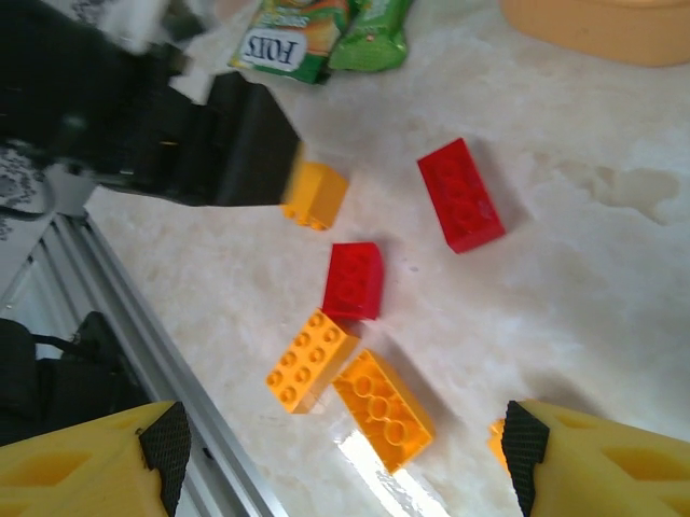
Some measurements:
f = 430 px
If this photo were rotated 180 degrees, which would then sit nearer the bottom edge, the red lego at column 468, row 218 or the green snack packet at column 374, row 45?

the green snack packet

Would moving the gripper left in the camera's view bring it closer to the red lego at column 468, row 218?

no

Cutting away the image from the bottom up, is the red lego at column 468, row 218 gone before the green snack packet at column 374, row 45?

yes

